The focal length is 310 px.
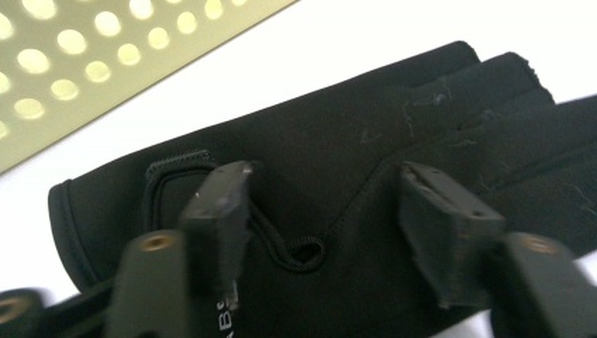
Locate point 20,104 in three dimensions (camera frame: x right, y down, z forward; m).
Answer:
(-0.109, -0.025, 0.120)

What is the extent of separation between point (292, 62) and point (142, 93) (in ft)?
0.25

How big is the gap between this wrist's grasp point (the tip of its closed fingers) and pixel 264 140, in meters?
0.03

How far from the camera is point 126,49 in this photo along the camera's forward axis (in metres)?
0.13

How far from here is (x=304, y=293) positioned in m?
0.09

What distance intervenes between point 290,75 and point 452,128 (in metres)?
0.08

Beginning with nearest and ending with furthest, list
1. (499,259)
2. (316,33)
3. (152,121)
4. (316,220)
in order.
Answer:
(499,259) < (316,220) < (152,121) < (316,33)

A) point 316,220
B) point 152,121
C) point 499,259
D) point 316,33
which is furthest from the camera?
point 316,33

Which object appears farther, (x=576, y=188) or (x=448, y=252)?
(x=576, y=188)

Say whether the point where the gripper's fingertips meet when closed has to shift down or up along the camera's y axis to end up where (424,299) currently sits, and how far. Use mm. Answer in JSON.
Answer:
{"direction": "down", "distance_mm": 31}

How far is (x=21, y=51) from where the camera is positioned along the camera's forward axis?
0.356ft

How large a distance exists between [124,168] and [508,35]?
0.18 metres

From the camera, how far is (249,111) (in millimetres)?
135

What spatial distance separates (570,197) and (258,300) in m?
0.10

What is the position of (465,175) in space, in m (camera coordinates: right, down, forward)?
(0.056, 0.002, 0.101)

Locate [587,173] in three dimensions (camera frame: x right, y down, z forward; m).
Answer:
(0.095, 0.002, 0.100)

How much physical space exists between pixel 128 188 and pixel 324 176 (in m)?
0.07

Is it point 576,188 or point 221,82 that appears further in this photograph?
point 221,82

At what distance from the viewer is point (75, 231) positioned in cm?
9.6

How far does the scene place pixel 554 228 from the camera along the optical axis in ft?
0.31

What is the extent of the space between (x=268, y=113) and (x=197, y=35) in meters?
0.06

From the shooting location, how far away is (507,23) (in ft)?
0.52

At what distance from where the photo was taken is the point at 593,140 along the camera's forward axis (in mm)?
105

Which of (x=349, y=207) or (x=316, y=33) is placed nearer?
(x=349, y=207)

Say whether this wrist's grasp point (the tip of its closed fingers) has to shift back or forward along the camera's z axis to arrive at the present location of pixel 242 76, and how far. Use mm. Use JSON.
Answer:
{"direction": "forward", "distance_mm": 39}

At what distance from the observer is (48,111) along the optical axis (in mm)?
128

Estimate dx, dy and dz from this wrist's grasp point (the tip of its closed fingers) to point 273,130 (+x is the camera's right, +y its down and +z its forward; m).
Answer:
(-0.018, -0.021, 0.006)
